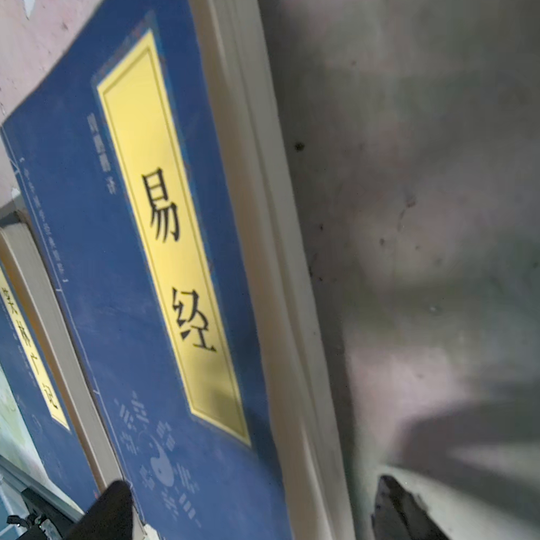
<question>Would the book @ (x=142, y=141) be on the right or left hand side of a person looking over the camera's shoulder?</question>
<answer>left</answer>
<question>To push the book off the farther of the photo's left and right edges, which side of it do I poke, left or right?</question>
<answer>left</answer>
